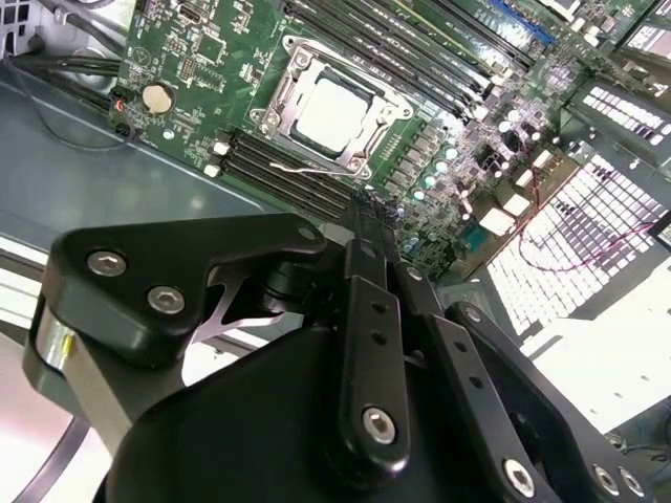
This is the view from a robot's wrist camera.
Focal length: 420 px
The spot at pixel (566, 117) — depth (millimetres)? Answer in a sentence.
From where the picture was taken, the spot at pixel (566, 117) is about 300 mm away.
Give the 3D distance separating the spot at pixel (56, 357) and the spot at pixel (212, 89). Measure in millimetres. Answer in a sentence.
The distance separating the spot at pixel (56, 357) and the spot at pixel (212, 89) is roughly 258 mm.
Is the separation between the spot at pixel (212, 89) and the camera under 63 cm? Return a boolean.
True
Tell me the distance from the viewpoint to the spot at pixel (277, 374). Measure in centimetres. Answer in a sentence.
The spot at pixel (277, 374) is at a depth of 7.3 cm.
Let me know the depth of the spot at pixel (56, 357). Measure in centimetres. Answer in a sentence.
Looking through the camera, the spot at pixel (56, 357) is about 7.6 cm away.
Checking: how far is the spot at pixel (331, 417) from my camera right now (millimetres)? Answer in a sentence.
The spot at pixel (331, 417) is at a depth of 64 mm.
